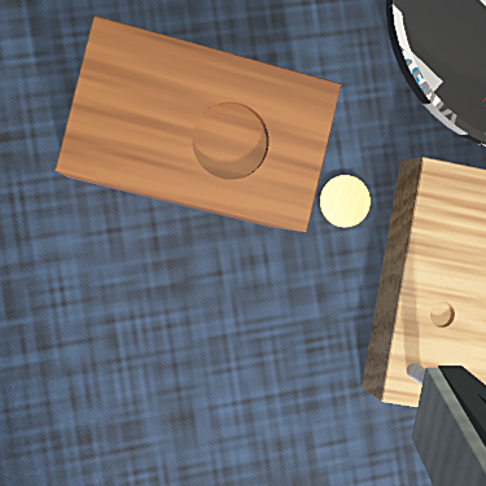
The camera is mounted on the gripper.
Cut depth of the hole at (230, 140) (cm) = 0.4
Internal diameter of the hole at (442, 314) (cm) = 1.1
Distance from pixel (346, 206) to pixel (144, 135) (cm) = 11.0
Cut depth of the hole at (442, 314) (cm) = 0.3
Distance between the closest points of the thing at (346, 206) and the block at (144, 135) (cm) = 1.9
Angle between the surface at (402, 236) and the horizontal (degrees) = 90
